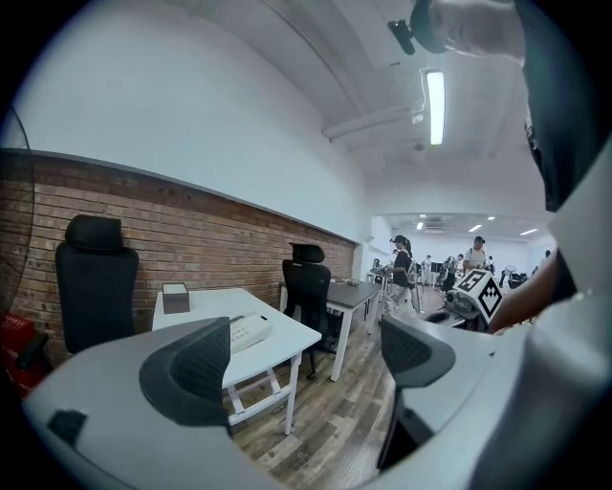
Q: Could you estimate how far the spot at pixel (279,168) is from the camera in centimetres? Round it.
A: 126 centimeters or so.
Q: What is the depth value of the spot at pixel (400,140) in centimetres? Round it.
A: Roughly 185 centimeters from the viewpoint.
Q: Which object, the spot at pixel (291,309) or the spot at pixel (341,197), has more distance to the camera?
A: The spot at pixel (341,197) is farther.
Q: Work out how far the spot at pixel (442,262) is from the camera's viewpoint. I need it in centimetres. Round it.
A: Its depth is about 383 centimeters.
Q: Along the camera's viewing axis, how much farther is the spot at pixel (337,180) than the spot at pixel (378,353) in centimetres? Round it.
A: I'd say 76 centimeters.
